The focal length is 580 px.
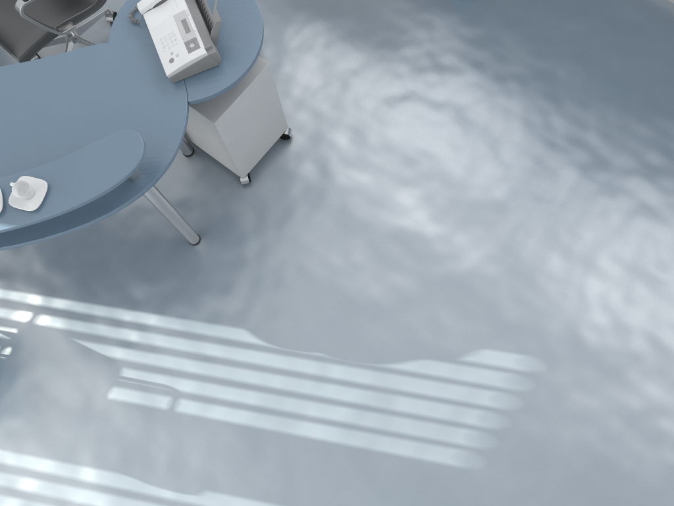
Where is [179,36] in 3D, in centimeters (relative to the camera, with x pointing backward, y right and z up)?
(-222, -60, 82)

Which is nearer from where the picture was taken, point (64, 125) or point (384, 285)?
point (64, 125)

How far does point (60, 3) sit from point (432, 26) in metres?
1.89

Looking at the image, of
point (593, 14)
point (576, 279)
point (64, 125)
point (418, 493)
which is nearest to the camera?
point (64, 125)

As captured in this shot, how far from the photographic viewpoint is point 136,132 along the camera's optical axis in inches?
80.0

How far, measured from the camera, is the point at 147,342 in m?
2.73

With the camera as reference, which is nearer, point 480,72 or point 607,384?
point 607,384

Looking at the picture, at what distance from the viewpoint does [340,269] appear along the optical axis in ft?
9.09

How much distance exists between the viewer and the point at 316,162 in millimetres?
2949

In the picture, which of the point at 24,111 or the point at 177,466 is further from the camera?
the point at 177,466

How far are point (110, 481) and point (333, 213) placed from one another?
1.57m

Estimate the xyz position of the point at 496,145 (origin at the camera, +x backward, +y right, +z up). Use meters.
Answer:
(-2.91, 0.80, 0.53)

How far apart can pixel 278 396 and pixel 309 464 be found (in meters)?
0.32

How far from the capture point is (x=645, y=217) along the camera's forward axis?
2.75 metres

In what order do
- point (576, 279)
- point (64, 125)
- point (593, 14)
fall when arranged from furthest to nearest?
1. point (593, 14)
2. point (576, 279)
3. point (64, 125)

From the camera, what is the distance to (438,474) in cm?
247

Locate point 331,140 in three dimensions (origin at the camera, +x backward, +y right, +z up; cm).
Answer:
(-298, -3, 58)

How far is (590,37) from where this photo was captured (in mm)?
3064

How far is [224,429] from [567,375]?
153cm

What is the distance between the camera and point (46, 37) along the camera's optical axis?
2.76 metres

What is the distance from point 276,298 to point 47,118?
1211 mm

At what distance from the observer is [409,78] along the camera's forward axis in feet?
10.0

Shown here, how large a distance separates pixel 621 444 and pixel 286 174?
1.95m
